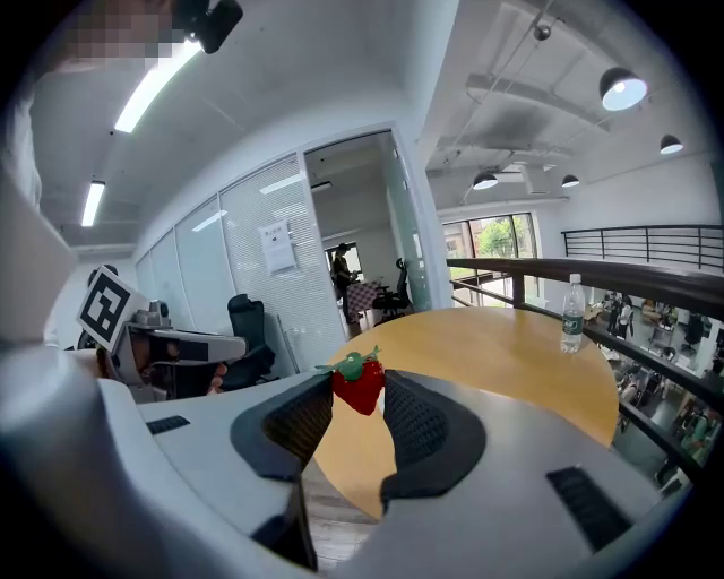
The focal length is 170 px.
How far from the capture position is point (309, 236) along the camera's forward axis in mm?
1486

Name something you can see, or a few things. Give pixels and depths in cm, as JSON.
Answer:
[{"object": "red toy strawberry", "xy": [358, 387], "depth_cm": 9.7}]

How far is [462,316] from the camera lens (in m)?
0.80

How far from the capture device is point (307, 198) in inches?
56.38

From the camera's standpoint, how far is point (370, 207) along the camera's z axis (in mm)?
3848

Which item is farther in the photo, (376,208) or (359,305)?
(376,208)

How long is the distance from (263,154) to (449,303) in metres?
2.38

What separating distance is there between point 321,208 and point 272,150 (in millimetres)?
2592

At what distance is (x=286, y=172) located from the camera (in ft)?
4.61

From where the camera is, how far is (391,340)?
746 millimetres

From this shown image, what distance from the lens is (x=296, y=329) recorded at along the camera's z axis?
1.64 meters

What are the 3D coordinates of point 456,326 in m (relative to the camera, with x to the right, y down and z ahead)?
(0.432, 0.179, 0.712)

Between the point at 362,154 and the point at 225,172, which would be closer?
the point at 225,172

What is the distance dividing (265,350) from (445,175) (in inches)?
199.08

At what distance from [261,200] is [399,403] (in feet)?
6.45

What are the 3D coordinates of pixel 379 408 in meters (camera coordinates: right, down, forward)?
(0.045, 0.306, 0.376)

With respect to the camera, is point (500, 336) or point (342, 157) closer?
point (500, 336)

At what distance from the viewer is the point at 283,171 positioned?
4.617 ft
